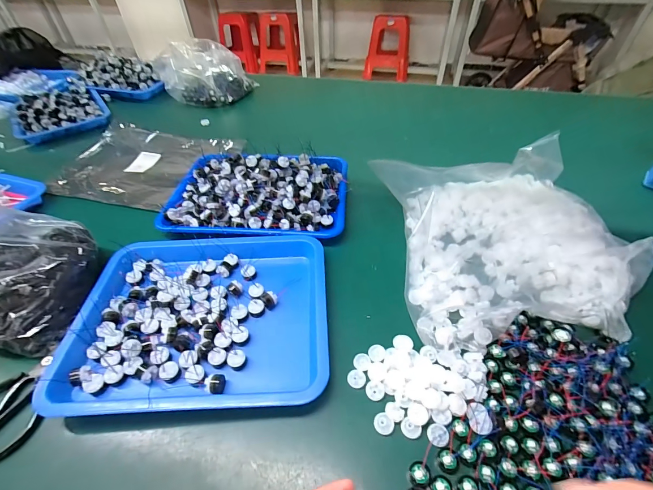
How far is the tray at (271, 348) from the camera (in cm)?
43.4
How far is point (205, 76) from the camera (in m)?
0.987
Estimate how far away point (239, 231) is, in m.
0.574
